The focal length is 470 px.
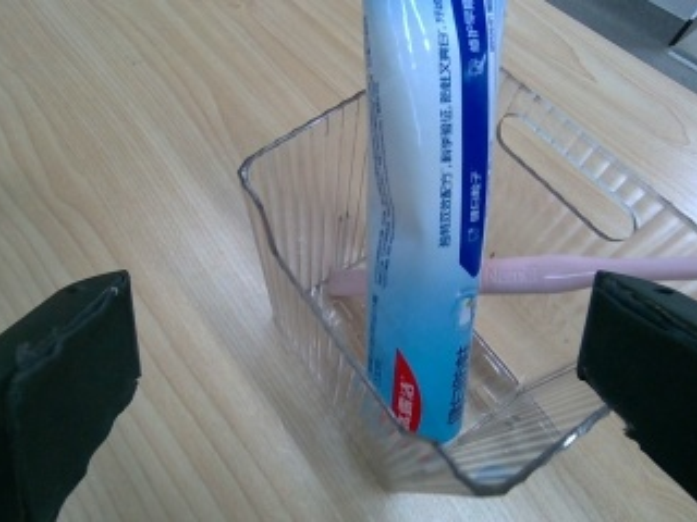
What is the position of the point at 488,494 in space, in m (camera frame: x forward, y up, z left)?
(0.101, -0.049, -0.029)

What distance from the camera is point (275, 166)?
0.147m

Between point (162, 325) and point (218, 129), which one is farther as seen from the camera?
point (218, 129)

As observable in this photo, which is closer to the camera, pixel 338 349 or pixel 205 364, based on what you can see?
pixel 338 349

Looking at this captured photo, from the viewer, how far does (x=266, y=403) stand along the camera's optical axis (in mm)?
208

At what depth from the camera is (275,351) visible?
0.724ft

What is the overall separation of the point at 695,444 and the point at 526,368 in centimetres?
15.9

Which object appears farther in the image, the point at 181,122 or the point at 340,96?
the point at 340,96

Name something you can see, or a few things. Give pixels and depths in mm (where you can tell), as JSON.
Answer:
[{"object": "pink toothbrush", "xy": [606, 270]}, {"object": "bin", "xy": [312, 218], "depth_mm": 185}, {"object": "toothpaste tube", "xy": [425, 205], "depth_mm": 140}]

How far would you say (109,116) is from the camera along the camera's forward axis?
28.4cm

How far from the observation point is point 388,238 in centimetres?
15.2

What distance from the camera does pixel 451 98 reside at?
131mm

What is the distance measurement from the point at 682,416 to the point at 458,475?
45 mm

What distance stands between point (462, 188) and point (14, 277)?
0.222m

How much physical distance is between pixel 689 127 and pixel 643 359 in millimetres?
310

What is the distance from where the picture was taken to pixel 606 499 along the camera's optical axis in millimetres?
202

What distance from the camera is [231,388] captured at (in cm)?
21.0

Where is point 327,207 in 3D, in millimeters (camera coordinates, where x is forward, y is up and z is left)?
(186, 21, 8)
